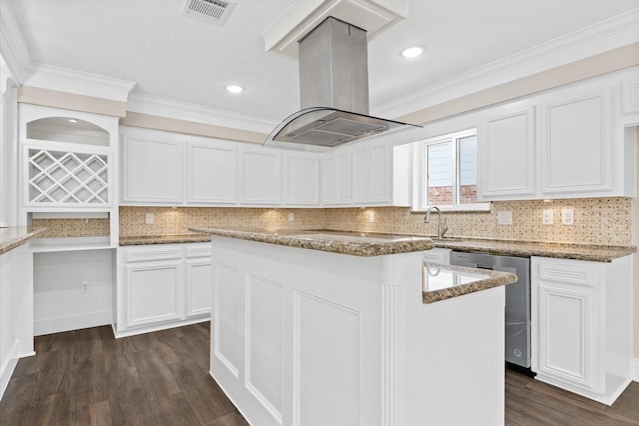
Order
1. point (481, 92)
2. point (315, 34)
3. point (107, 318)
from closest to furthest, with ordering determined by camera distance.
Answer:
point (315, 34) → point (481, 92) → point (107, 318)

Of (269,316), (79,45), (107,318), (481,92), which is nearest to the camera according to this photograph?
(269,316)

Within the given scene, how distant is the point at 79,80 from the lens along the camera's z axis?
3.21 meters

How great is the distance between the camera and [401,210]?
441 centimetres

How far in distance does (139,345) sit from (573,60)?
4.36 m

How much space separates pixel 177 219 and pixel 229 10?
2780 mm

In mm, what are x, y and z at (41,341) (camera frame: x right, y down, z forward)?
(-2625, 1211, 3256)

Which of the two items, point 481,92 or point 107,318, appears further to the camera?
point 107,318

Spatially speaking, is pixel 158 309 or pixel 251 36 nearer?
pixel 251 36

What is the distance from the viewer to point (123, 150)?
3684 millimetres

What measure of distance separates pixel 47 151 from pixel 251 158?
84.8 inches

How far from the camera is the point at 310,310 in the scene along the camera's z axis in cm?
143

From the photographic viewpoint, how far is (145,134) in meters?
3.83

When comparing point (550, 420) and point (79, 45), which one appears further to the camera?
point (79, 45)

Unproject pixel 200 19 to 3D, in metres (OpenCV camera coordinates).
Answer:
(-0.80, -1.30, 2.32)

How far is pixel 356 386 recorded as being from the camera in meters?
1.18

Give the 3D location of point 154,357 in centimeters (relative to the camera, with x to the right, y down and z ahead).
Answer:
(-139, 122, 290)

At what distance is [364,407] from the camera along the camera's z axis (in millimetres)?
1134

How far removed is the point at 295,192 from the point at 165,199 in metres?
1.78

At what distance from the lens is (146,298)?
3.52 m

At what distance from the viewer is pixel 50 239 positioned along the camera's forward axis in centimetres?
352

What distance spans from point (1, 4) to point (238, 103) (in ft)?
7.16

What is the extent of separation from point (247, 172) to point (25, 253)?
2.42 metres
